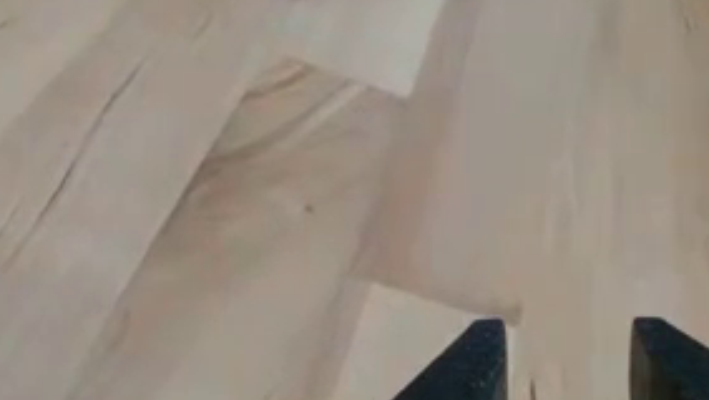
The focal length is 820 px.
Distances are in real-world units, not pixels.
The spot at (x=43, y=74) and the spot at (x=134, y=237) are 6.1cm apart.
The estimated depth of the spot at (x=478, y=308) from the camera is 21.0cm.
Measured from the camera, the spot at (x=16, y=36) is 24.4cm away.
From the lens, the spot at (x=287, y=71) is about 26.0cm away.
